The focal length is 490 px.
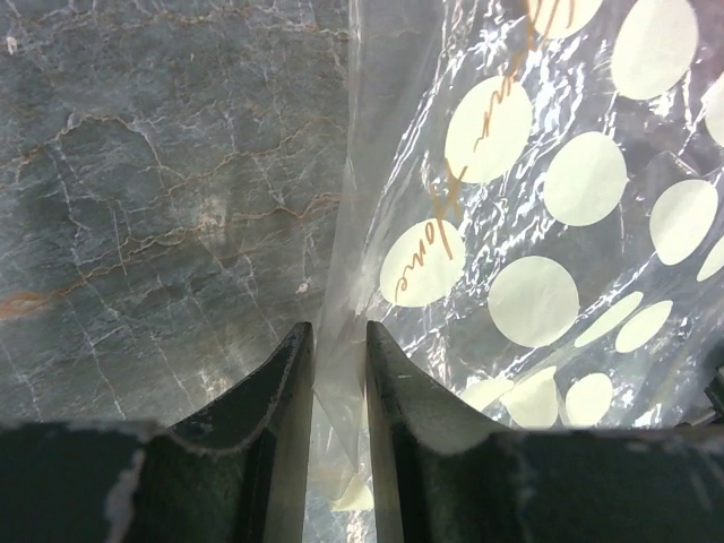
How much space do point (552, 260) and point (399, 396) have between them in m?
0.115

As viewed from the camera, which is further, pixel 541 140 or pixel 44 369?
pixel 541 140

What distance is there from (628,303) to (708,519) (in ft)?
0.651

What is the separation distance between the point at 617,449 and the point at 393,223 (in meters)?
0.145

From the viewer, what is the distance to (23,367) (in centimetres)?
12.8

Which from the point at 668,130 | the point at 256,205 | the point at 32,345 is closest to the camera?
the point at 32,345

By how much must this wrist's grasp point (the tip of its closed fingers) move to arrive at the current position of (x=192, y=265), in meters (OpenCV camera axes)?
(-0.045, -0.021, 0.000)

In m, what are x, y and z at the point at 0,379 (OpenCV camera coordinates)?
(-0.097, 0.029, 0.126)

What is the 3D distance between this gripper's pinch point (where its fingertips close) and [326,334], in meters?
0.032

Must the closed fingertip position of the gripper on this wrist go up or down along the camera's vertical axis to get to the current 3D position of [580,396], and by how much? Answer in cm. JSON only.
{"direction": "down", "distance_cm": 3.5}

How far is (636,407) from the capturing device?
0.233 meters

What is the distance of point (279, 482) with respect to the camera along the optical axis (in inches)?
2.91

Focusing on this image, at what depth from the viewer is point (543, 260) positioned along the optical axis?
180mm

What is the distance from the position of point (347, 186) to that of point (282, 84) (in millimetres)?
41

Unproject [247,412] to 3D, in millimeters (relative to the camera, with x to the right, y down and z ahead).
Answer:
(-20, 24, 82)

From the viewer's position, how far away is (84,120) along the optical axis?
124mm

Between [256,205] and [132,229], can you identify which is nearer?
[132,229]

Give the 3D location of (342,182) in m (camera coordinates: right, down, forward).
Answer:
(-0.007, -0.031, 0.173)

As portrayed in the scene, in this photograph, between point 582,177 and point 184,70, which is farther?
point 582,177

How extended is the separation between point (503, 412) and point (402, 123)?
12.0 cm

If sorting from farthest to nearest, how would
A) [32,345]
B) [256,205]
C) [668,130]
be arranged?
[668,130] → [256,205] → [32,345]

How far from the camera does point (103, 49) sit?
12.3 centimetres

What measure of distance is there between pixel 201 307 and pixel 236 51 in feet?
0.257

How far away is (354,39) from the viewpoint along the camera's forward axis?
0.163 meters

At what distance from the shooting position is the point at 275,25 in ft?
0.484

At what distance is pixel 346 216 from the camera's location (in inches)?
6.96

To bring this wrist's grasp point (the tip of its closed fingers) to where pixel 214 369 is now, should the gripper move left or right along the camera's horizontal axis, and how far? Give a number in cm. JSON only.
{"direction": "left", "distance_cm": 4.2}
